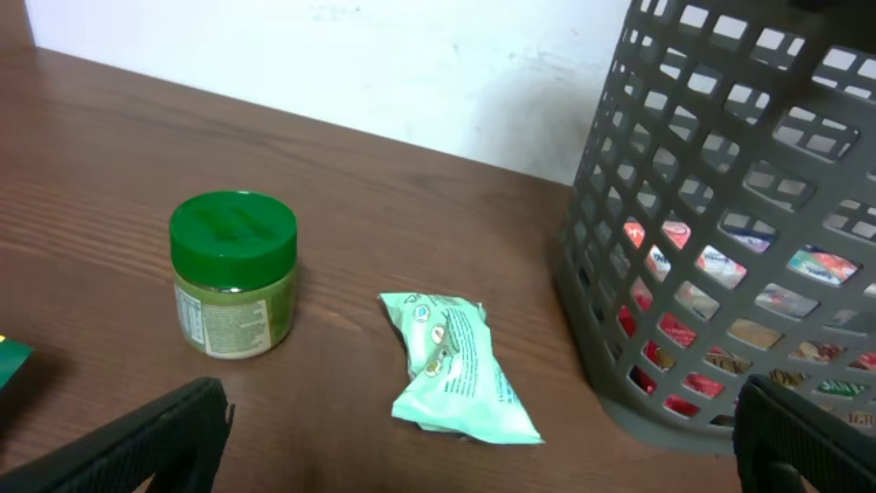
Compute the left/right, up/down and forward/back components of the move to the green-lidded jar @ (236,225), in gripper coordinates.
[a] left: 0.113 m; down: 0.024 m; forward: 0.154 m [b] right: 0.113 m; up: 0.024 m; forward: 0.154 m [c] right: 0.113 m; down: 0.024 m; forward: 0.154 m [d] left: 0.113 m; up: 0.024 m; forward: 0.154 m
a
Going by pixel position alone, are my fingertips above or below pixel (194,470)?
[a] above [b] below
a
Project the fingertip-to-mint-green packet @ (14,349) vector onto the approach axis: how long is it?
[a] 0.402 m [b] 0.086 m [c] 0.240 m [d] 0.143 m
b
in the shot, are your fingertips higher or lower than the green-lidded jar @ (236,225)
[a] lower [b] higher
a
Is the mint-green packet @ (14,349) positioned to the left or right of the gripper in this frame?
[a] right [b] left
b
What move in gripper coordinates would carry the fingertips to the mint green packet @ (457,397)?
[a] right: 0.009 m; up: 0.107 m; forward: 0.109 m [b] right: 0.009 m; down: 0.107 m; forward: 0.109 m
b
